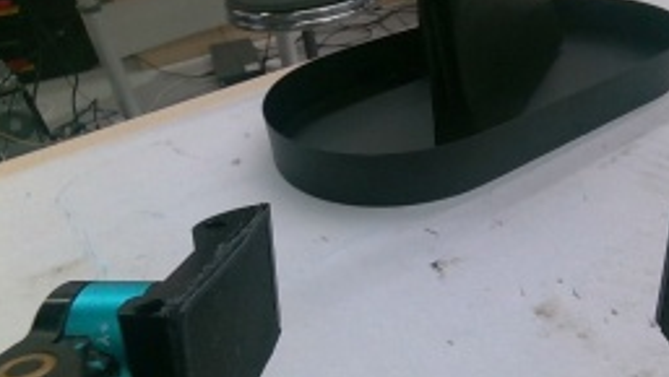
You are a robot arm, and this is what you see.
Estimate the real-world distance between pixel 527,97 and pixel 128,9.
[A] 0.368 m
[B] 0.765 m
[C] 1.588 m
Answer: [C]
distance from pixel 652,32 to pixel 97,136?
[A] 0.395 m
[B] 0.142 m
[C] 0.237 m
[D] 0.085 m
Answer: [A]
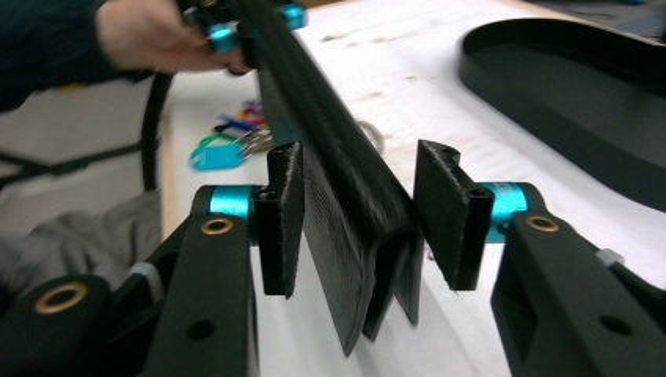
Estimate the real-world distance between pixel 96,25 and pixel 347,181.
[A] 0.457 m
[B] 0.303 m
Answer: [B]
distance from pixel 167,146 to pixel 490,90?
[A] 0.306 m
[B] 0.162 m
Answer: [A]
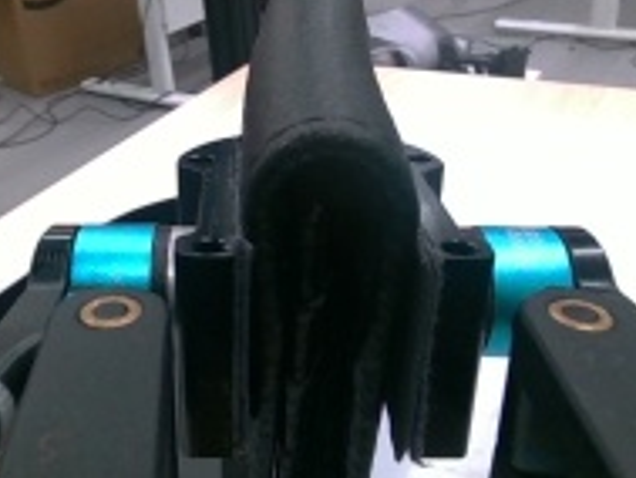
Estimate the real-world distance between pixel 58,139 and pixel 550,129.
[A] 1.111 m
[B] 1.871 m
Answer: [B]
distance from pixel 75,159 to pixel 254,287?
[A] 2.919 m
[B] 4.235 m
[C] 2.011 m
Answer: [C]
